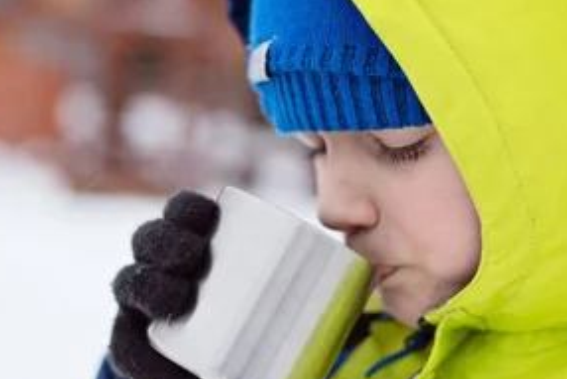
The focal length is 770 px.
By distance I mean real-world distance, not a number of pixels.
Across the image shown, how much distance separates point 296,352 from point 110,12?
6.33m

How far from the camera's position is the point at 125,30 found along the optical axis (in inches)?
246

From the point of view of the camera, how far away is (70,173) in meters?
5.78

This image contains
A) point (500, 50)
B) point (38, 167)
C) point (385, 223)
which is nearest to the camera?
point (500, 50)

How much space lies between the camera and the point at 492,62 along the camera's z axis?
0.66 metres

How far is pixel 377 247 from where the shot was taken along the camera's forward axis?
0.81m

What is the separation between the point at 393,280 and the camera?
2.68 ft

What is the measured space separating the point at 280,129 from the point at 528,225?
1.01 feet

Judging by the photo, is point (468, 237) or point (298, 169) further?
point (298, 169)

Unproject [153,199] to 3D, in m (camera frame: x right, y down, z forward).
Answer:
(-0.90, 0.07, 5.29)

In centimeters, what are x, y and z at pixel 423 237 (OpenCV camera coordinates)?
(14, 5, 77)

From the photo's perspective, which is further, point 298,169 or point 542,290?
point 298,169

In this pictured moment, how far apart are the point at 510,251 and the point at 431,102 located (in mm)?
149

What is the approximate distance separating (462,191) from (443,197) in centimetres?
2

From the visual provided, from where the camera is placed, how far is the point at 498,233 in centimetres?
69

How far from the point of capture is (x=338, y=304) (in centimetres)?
75

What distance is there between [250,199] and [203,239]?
7 cm

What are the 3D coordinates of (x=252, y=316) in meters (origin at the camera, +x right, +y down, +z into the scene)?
(-0.03, 0.12, 0.72)

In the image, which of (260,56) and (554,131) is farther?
(260,56)

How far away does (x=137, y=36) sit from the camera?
6.30 m

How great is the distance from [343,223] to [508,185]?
0.19 meters

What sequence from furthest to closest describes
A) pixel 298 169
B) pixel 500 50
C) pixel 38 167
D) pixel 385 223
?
pixel 298 169
pixel 38 167
pixel 385 223
pixel 500 50

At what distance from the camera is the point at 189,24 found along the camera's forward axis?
6551 mm
